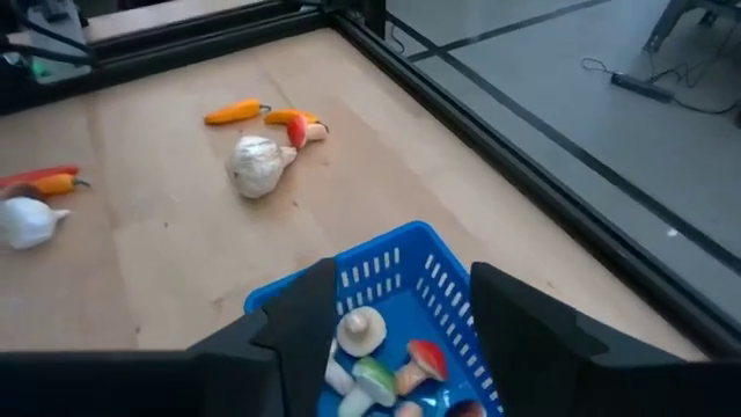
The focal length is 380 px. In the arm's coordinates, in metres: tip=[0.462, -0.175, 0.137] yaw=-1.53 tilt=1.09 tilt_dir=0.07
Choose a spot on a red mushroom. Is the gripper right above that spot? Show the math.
Red mushroom: at (425, 366)
Where the gripper would land: (403, 396)
Error right in the picture ≈ 0.013 m
Error up in the picture ≈ 0.014 m
Picture right, in the arm's axes = (cos(yaw), sin(yaw)) = (cos(-1.53), sin(-1.53)) = (0.041, -0.999)
Picture up, in the arm's axes = (-sin(yaw), cos(yaw)) = (0.999, 0.041)
Move = error right × picture right + error up × picture up = 0.013 × (0.041, -0.999) + 0.014 × (0.999, 0.041) = (0.015, -0.012) m
New position = tip + move = (0.462, -0.175) + (0.015, -0.012) = (0.477, -0.187) m
Length of the move = √(0.015² + (-0.012)²) = 0.019 m
Lined up (within 0.02 m)? 0.019 < 0.02, so yes
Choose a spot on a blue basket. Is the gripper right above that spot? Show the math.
Blue basket: at (402, 277)
Where the gripper would land: (403, 396)
Error right in the picture ≈ 0.002 m
Error up in the picture ≈ 0.071 m
Picture right, in the arm's axes = (cos(yaw), sin(yaw)) = (cos(-1.53), sin(-1.53)) = (0.041, -0.999)
Picture up, in the arm's axes = (-sin(yaw), cos(yaw)) = (0.999, 0.041)
Move = error right × picture right + error up × picture up = 0.002 × (0.041, -0.999) + 0.071 × (0.999, 0.041) = (0.071, 0.001) m
New position = tip + move = (0.462, -0.175) + (0.071, 0.001) = (0.533, -0.174) m
Length of the move = √(0.071² + 0.001²) = 0.071 m
Lined up (within 0.02 m)? 0.071 ≥ 0.02, so no
